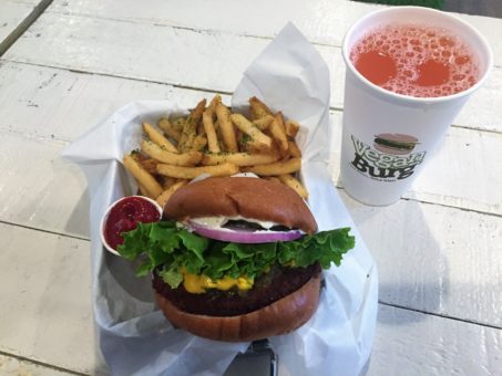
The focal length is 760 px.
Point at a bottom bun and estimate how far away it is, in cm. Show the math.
Pixel: (251, 321)
Edges: (175, 325), (315, 307)
Size in the image = √((315 − 175)² + (325 − 307)²) = 141 px
Real size ≈ 8.5 cm
Depth = focal length × real size ÷ size in the image = 760 × 8.5 ÷ 141 = 45.8 cm
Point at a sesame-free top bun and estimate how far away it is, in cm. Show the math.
Pixel: (241, 201)
Edges: (171, 197), (308, 208)
Size in the image = √((308 − 171)² + (208 − 197)²) = 137 px
Real size ≈ 8.6 cm
Depth = focal length × real size ÷ size in the image = 760 × 8.6 ÷ 137 = 47.7 cm
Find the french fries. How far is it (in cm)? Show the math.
Pixel: (216, 148)
Edges: (123, 159), (294, 139)
Size in the image = √((294 − 123)² + (159 − 139)²) = 172 px
Real size ≈ 12.4 cm
Depth = focal length × real size ÷ size in the image = 760 × 12.4 ÷ 172 = 54.8 cm
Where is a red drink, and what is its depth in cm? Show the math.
Pixel: (416, 60)
Edges: (350, 51), (479, 70)
Size in the image = √((479 − 350)² + (70 − 51)²) = 130 px
Real size ≈ 8.4 cm
Depth = focal length × real size ÷ size in the image = 760 × 8.4 ÷ 130 = 49.1 cm
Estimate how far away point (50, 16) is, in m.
0.74
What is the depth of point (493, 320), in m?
0.53
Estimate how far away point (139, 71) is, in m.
0.68
